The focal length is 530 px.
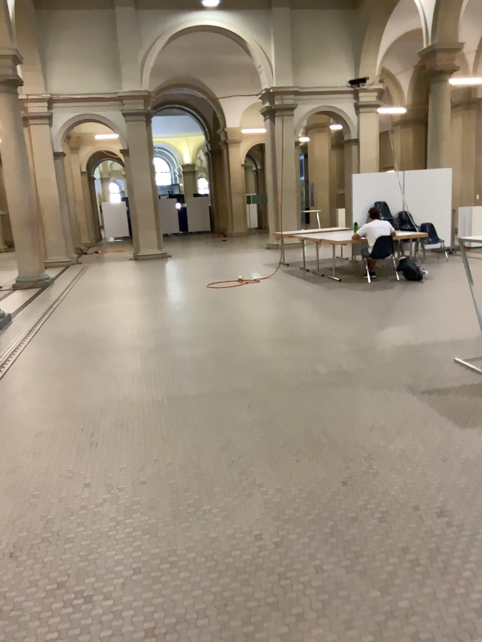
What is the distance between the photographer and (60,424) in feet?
12.7

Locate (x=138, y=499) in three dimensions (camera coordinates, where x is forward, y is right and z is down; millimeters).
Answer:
(2797, -539, 982)

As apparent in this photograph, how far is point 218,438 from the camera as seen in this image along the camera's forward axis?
11.3ft

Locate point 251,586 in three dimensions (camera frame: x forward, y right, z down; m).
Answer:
(2.12, 0.04, 1.10)

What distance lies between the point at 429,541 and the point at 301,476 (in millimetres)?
793

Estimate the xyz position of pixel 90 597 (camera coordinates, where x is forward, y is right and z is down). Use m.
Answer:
(2.12, -0.60, 1.14)

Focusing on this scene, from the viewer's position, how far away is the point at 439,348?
4.93 meters

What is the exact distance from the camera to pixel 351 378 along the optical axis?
4391mm

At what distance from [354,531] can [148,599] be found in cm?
95

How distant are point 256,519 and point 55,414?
2.14 metres

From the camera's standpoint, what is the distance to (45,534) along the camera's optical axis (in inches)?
101

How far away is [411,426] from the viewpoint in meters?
3.43

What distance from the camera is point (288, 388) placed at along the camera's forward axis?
4258 mm

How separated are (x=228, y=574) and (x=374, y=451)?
1295 mm

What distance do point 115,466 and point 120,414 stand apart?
84cm

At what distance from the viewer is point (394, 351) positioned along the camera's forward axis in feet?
16.3

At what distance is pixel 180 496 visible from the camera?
9.18 ft

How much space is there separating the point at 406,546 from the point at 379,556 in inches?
5.6
